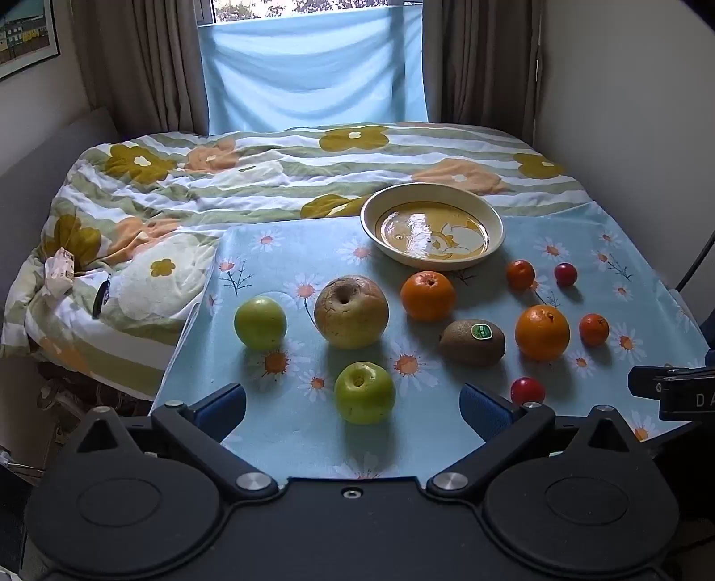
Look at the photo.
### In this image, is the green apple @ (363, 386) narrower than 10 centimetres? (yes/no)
yes

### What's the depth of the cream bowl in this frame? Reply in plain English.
The depth of the cream bowl is 49.2 centimetres.

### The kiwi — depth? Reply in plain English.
Looking through the camera, the kiwi is about 30.1 centimetres away.

